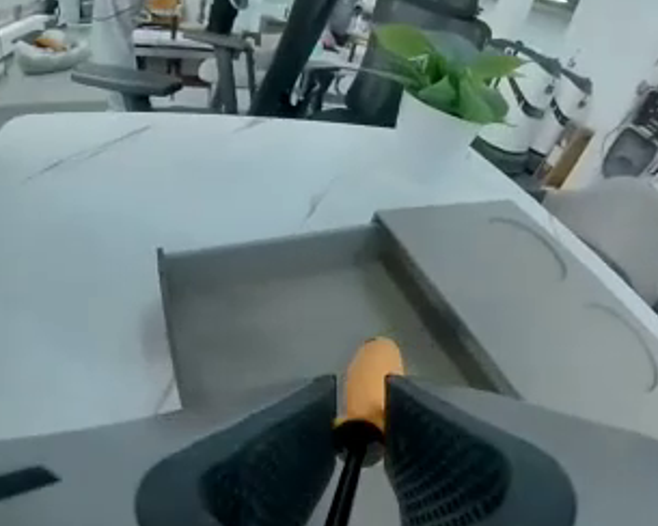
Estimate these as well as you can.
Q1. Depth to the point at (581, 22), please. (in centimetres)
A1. 211.9 centimetres

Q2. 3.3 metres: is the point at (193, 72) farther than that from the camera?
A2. no

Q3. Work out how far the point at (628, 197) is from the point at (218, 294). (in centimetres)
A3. 112.3 centimetres

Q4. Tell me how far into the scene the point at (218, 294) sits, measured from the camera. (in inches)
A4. 7.8 inches

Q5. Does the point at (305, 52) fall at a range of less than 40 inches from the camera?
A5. yes

